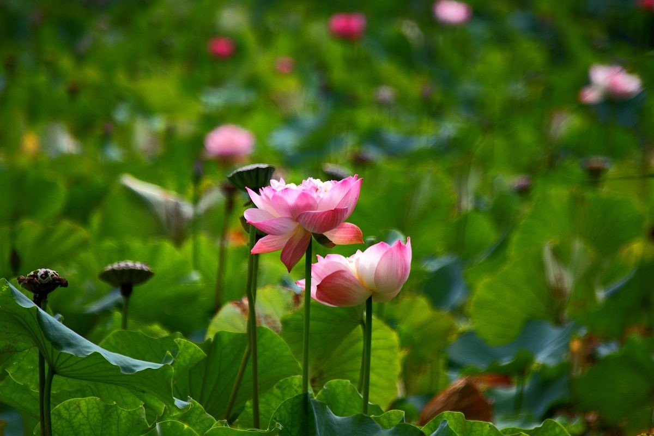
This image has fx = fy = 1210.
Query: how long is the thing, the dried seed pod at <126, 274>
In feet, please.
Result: That's around 0.3 feet.
